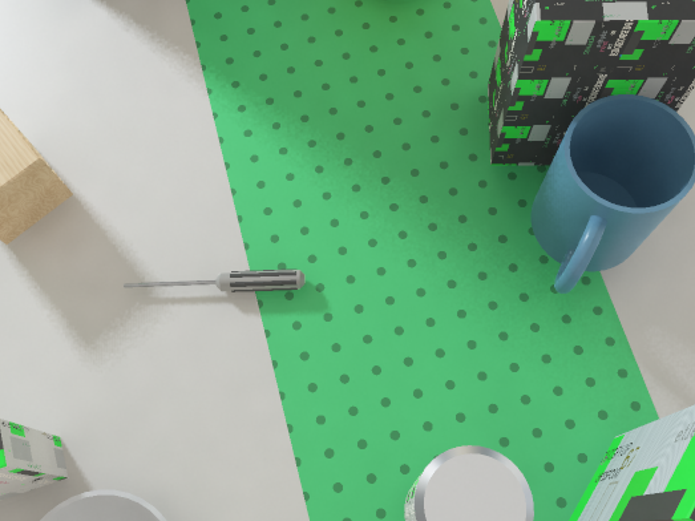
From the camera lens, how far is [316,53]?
0.582 metres

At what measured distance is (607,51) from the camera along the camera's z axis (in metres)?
0.415

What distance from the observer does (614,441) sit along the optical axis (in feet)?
1.554

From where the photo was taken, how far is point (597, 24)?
39.4 centimetres

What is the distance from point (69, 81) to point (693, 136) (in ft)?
1.424

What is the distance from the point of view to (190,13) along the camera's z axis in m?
0.598

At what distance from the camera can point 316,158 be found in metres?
0.552

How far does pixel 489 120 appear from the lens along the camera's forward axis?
1.814 ft

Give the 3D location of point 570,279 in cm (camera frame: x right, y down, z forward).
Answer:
(12.8, 1.1, 44.6)

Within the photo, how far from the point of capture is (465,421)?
487 mm

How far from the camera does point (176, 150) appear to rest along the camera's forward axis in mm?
559

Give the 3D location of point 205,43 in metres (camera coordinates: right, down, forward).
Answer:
(-0.109, -0.166, 0.588)

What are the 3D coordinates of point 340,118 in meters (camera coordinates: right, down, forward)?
(-0.005, -0.103, 0.562)
